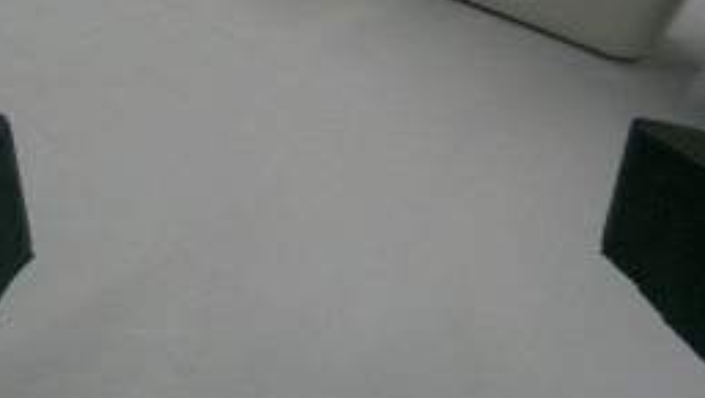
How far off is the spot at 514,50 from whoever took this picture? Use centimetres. 35.7 centimetres
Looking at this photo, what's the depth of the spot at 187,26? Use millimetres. 314 millimetres
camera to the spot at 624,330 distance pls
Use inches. 8.0 inches
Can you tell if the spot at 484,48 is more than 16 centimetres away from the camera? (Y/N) Y
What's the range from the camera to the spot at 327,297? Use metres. 0.189 metres
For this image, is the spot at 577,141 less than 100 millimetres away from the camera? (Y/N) N
